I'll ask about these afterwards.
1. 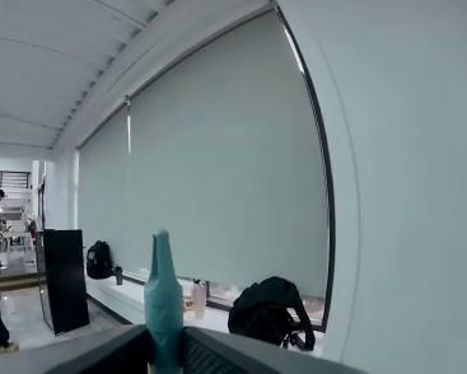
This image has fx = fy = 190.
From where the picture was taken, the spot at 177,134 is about 1.6 m away.
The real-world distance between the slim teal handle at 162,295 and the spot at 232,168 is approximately 1.2 m.
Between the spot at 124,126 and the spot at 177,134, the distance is 0.9 m.
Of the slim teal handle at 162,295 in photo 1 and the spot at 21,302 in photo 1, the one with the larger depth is the spot at 21,302 in photo 1.
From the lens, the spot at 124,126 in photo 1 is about 2.0 m away.
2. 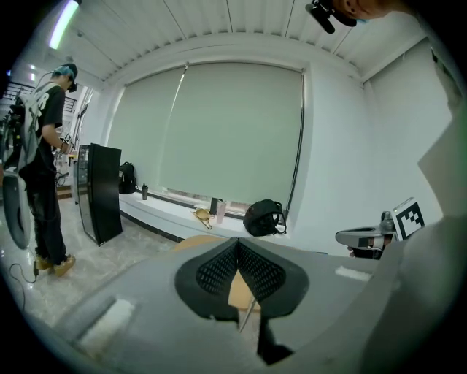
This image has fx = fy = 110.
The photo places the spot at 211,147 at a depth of 1.2 m.
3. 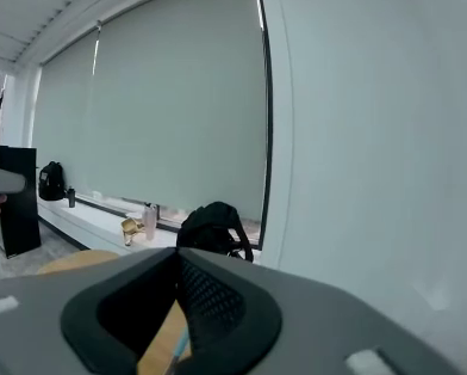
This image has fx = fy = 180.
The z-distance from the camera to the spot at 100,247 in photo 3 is 1.3 m.
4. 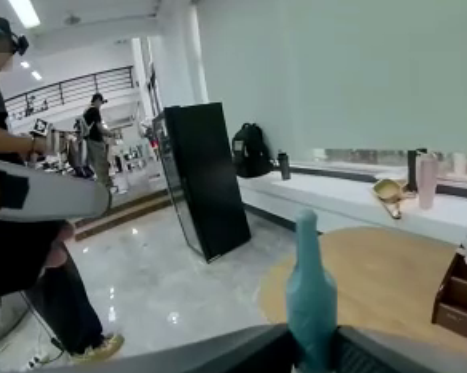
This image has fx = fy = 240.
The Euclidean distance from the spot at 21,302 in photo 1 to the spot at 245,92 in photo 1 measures 3.6 m.
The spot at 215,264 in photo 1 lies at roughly 1.3 m from the camera.
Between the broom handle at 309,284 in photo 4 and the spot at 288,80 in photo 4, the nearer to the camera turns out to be the broom handle at 309,284 in photo 4.
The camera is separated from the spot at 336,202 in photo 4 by 1.3 m.
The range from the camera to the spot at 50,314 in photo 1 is 0.9 m.
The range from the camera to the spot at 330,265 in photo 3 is 0.9 m.
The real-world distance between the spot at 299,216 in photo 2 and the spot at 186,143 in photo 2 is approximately 1.5 m.
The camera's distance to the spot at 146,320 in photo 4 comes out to 1.3 m.
